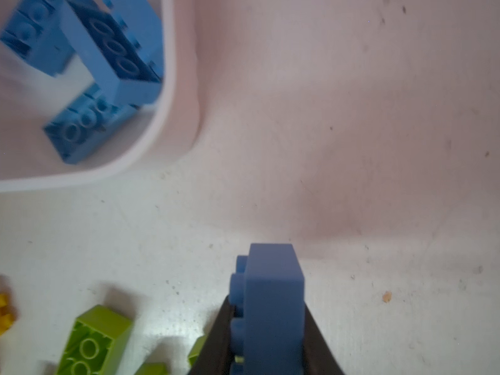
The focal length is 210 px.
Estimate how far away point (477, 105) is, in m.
0.148
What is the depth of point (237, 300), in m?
0.083
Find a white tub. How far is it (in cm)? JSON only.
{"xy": [18, 98], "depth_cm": 16.1}
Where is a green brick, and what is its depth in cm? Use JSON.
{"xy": [101, 330], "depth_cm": 14.3}
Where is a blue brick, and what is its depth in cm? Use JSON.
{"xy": [268, 279], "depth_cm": 6.7}
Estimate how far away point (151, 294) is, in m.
0.163
